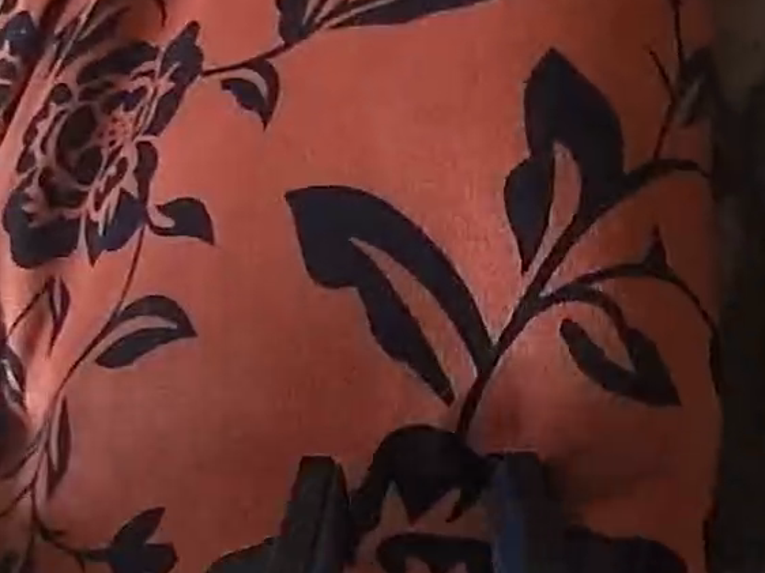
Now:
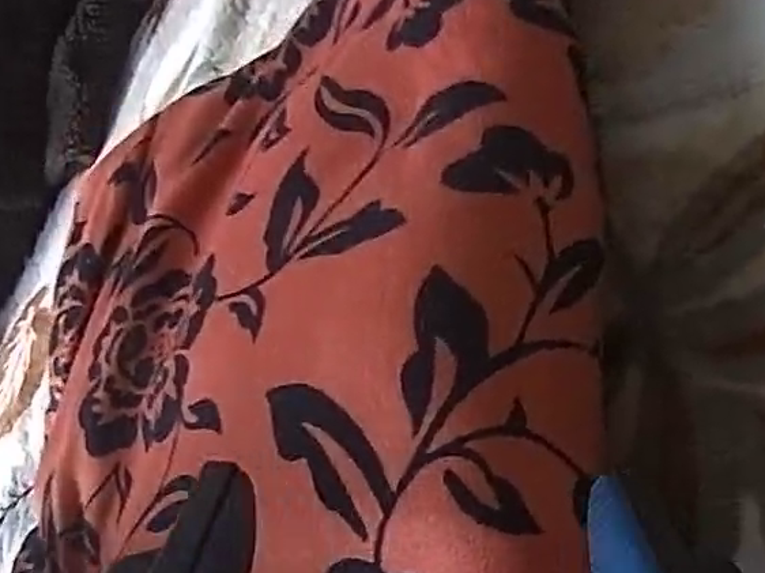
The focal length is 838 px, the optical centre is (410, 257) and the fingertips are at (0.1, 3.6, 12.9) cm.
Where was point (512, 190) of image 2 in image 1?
out of view
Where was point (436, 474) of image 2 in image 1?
[552, 322]
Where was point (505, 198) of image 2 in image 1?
out of view
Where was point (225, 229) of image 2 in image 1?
out of view
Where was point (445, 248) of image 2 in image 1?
[563, 29]
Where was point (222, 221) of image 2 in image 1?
out of view
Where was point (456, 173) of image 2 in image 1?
out of view
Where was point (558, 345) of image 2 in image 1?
[690, 167]
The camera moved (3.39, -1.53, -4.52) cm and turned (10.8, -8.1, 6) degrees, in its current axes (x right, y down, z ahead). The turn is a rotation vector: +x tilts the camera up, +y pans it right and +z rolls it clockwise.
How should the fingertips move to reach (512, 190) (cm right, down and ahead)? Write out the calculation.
Match in image 1: out of view, so can't triangulate
Estimated depth ~ 18.6 cm
Right of the camera = (x - centre x) * depth / focal length = (512 - 410) * 18.6 / 838 = 2.3 cm
Down from the camera = (y - centre y) * depth / focal length = (190 - 257) * 18.6 / 838 = -1.5 cm
From the fingertips = (right, down, depth) - fingertips = (2.3, -1.5, 18.6) - (0.1, 3.6, 12.9) = (2.2, -5.1, 5.7) cm
Between the fingers? no
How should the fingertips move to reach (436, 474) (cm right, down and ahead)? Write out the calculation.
Match in image 1: (552, 322)
Lens distortion: small
Without the rotation = (552, 322) rotated by (-10.8, 8.1, -6) degrees = (700, 468)
Disparity in x = 700 - 436 = 264 px
Pixels from centre = 700 - 410 = 290 px
Depth = (focal length * move right - pixels from centre * move ahead) / disparity = (838 * 3.39 - 290 * (-4.52)) / 264 = (2840.82 - (-1310.8)) / 264 = 4151.62 / 264 = 15.7 cm
Right of the camera = (x - centre x) * depth / focal length = (436 - 410) * 15.7 / 838 = 0.5 cm
Down from the camera = (y - centre y) * depth / focal length = (474 - 257) * 15.7 / 838 = 4.1 cm
From the fingertips = (right, down, depth) - fingertips = (0.5, 4.1, 15.7) - (0.1, 3.6, 12.9) = (0.4, 0.5, 2.8) cm
Between the fingers? no
